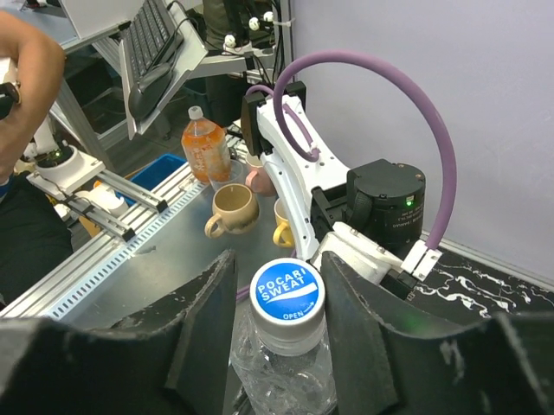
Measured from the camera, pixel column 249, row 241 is 0.761 m away.
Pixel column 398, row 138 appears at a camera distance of 0.684 m.
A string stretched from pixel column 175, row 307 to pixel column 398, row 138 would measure 0.678 m.
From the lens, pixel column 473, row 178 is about 0.643 m away.
